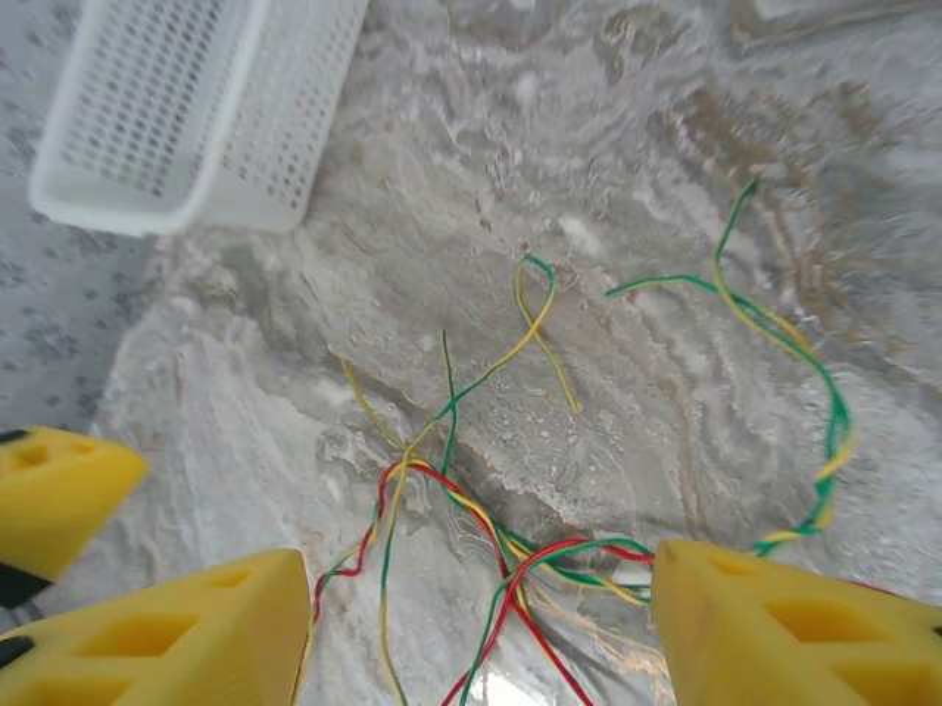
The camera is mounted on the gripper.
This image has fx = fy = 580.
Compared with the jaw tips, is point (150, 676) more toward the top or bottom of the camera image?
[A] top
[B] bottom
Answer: [B] bottom
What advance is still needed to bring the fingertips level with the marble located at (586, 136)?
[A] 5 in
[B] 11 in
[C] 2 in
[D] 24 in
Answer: [B] 11 in
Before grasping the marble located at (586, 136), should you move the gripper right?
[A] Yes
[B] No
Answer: [A] Yes
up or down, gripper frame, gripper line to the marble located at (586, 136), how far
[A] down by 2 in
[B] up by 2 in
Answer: [B] up by 2 in
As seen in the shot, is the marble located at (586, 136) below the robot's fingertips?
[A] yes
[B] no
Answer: [B] no
